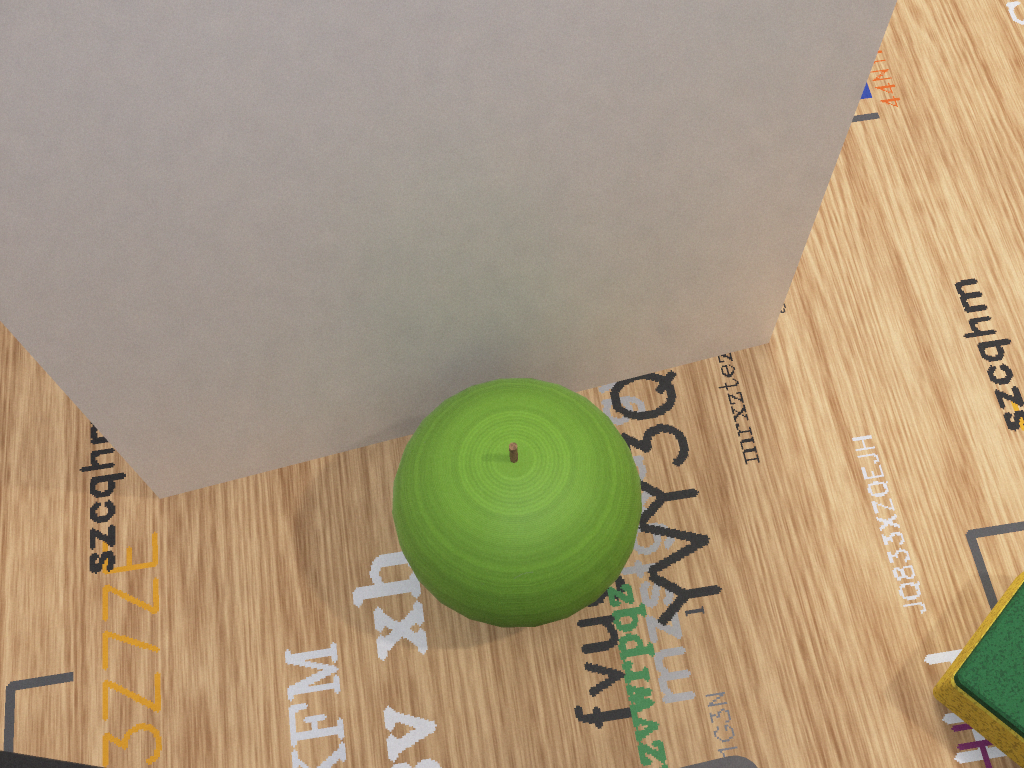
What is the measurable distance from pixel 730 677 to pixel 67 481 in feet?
0.829

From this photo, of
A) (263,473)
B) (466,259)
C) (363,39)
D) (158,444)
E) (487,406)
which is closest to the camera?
(363,39)

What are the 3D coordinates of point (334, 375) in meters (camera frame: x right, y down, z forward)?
(-0.058, -0.003, 0.378)

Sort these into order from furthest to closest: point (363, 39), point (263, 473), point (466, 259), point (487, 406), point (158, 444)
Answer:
1. point (263, 473)
2. point (158, 444)
3. point (487, 406)
4. point (466, 259)
5. point (363, 39)

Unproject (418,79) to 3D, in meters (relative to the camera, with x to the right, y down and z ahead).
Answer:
(-0.021, -0.070, 0.263)

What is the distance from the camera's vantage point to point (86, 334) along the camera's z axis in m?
0.319

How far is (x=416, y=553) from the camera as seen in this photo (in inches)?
14.16

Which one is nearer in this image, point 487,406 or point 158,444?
point 487,406

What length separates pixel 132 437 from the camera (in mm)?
379

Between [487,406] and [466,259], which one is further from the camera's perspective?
[487,406]

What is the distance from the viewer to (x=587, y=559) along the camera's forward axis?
350mm

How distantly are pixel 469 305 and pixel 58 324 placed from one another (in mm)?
120

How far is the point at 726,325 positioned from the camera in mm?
423

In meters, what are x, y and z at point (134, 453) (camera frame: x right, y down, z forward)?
(-0.128, 0.024, 0.389)

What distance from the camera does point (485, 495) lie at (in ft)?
1.132

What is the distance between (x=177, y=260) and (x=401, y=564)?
0.157 metres

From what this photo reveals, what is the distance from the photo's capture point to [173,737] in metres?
0.390

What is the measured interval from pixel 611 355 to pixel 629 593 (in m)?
0.086

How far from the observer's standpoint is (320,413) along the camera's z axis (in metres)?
0.400

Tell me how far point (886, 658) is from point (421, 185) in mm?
231

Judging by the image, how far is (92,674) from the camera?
0.400m

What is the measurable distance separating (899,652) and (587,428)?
13.9 centimetres
